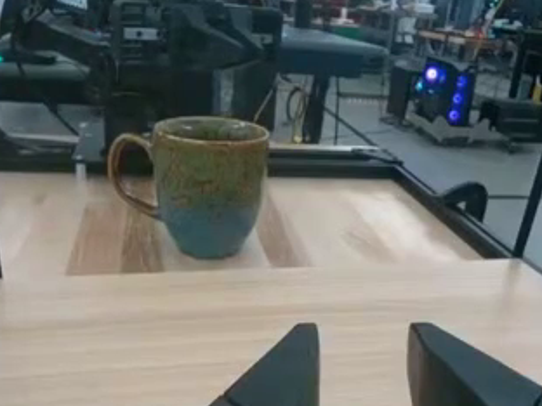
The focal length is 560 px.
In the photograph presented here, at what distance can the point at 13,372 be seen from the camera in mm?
283

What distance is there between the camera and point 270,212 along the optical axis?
640 mm

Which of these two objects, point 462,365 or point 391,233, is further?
point 391,233

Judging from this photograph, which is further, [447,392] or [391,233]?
[391,233]

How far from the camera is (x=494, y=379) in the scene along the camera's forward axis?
75mm

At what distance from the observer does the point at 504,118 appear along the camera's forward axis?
4354 millimetres

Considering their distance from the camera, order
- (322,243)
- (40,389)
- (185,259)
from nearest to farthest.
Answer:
1. (40,389)
2. (185,259)
3. (322,243)

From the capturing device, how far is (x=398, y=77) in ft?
16.022

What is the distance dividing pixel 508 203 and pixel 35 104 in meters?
2.911

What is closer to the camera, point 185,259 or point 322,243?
point 185,259

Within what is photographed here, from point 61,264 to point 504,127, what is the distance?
441.8 cm

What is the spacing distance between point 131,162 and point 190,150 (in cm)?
28.5

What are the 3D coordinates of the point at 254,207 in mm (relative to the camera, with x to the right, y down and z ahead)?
(-14, 4, 498)

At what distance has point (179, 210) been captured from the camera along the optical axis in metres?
0.481

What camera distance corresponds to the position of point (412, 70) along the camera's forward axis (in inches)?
186.68

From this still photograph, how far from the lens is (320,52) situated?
112.7cm

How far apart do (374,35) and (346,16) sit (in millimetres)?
386

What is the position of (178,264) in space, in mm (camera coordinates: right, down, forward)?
(-81, 55, 501)

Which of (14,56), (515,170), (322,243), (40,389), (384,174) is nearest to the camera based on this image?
(40,389)

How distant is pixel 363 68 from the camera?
3.878 ft

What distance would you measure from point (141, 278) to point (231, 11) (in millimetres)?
313

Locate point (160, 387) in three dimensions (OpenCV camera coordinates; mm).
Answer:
(-55, 93, 281)

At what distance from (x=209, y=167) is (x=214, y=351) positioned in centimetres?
18.8
